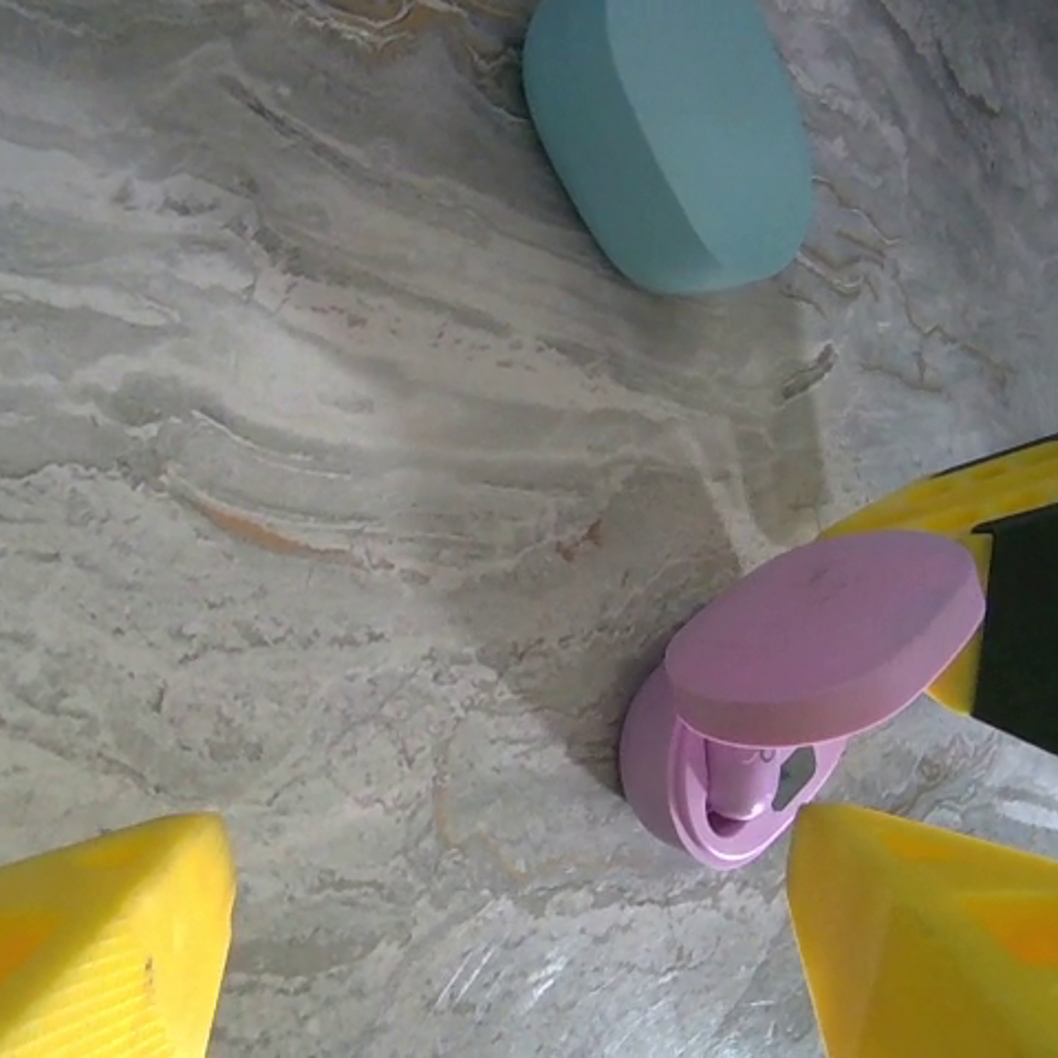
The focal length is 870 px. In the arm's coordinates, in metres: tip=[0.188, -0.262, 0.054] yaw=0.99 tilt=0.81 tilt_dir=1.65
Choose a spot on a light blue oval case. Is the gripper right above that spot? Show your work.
Light blue oval case: pixel (662, 100)
Where the gripper would land: (324, 775)
Offset right in the image ≈ 0.041 m
Offset up in the image ≈ 0.100 m
Image right, in the arm's axes = (cos(yaw), sin(yaw)) = (cos(0.99), sin(0.99)) = (0.549, 0.836)
Image up, in the arm's axes = (-sin(yaw), cos(yaw)) = (-0.836, 0.549)
Move = offset right × image right + offset up × image up = 0.041 × (0.549, 0.836) + 0.100 × (-0.836, 0.549) = (-0.061, 0.089) m
Goal = tip + move = (0.188, -0.262) + (-0.061, 0.089) = (0.127, -0.173) m
Length of the move = √((-0.061)² + 0.089²) = 0.108 m
Lined up (within 0.02 m)? 0.108 ≥ 0.02, so no
